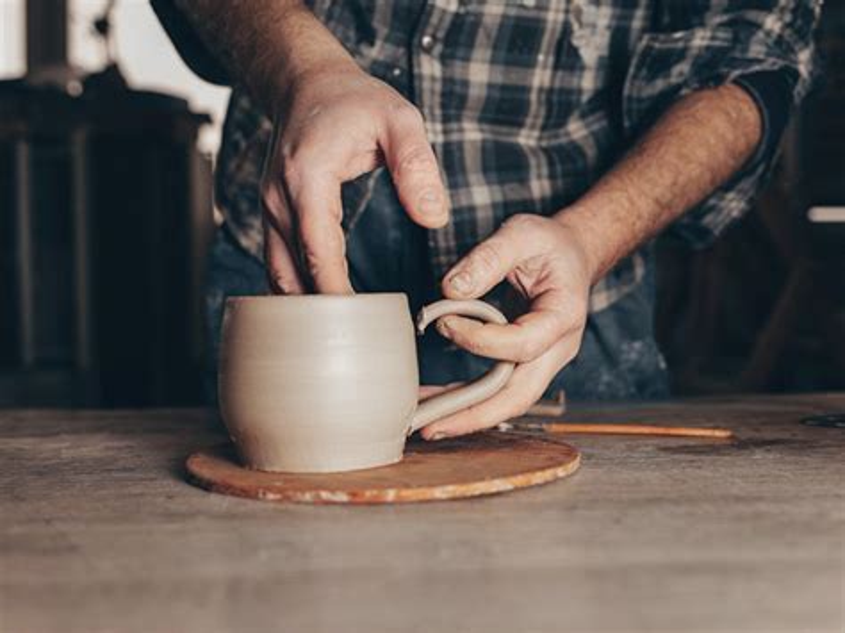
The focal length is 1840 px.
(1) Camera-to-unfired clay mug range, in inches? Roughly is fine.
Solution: 35 inches
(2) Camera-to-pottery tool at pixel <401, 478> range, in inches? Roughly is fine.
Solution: 34 inches
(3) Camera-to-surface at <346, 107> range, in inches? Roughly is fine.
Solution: 39 inches
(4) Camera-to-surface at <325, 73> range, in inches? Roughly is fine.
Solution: 40 inches
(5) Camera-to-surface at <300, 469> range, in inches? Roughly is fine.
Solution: 35 inches
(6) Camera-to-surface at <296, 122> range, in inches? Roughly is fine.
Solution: 40 inches
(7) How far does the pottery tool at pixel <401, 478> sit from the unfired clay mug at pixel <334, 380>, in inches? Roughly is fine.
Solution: 2 inches
